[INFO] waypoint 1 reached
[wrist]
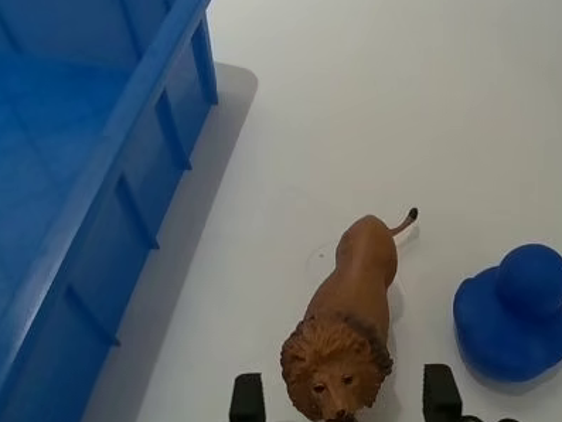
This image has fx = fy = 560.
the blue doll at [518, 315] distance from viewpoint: 0.195 m.
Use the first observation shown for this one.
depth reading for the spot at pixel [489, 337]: 0.195 m.
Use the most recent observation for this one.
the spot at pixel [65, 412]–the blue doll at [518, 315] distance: 0.163 m.
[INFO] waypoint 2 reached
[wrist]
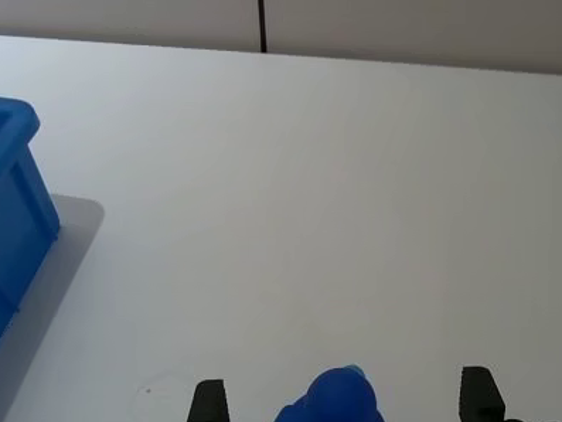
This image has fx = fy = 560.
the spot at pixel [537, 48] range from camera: 0.412 m.
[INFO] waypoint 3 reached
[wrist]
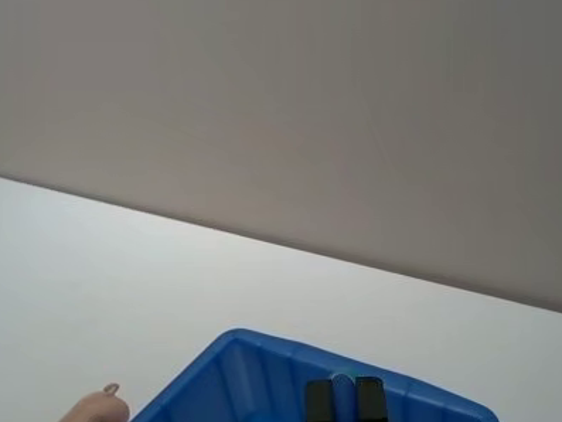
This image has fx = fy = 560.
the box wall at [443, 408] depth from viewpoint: 0.275 m.
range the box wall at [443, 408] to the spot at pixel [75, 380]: 0.301 m.
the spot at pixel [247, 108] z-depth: 0.531 m.
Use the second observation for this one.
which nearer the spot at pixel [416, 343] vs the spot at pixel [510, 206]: The spot at pixel [416, 343].
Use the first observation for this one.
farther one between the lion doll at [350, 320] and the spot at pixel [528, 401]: The spot at pixel [528, 401].
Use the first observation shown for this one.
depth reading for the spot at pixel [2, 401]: 0.145 m.
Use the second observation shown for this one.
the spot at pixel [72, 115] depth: 0.386 m.
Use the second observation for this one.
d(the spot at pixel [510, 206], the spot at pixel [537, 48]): 0.166 m.
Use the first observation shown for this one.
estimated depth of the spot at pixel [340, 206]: 0.260 m.
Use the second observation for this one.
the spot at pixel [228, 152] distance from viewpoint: 0.355 m.
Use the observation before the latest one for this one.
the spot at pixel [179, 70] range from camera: 0.421 m.
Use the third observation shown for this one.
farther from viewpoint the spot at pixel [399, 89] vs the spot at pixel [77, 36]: The spot at pixel [77, 36].
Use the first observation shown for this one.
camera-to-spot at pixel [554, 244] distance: 0.243 m.
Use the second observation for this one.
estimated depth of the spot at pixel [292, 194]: 0.326 m.
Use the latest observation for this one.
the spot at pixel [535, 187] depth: 0.401 m.
